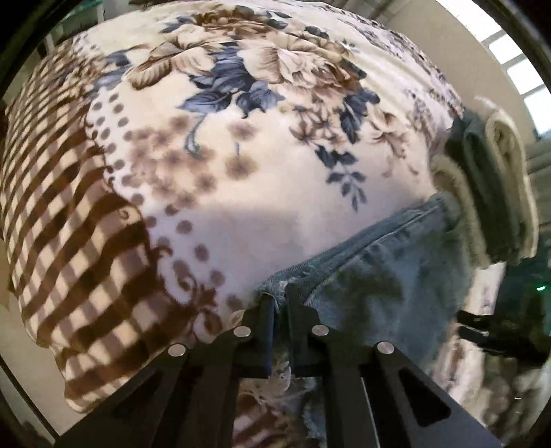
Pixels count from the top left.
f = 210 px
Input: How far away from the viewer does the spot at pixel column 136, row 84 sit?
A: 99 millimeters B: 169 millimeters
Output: B
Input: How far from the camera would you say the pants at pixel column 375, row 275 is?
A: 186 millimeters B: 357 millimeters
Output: A
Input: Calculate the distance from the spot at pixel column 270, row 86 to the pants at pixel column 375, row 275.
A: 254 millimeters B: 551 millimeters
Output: A
